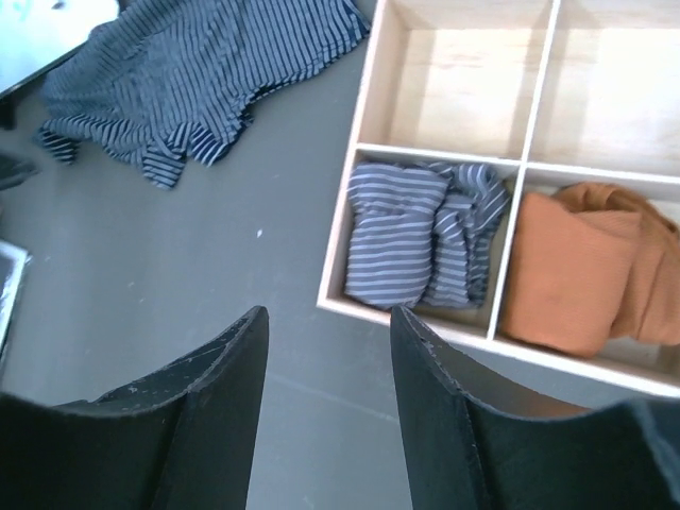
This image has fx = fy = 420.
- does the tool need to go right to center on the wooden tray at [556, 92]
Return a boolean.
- True
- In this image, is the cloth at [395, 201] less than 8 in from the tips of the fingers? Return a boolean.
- True
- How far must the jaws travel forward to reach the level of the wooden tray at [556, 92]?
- Looks like 18.8 cm.
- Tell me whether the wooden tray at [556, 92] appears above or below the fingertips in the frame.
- The wooden tray at [556, 92] appears above the fingertips in the frame.
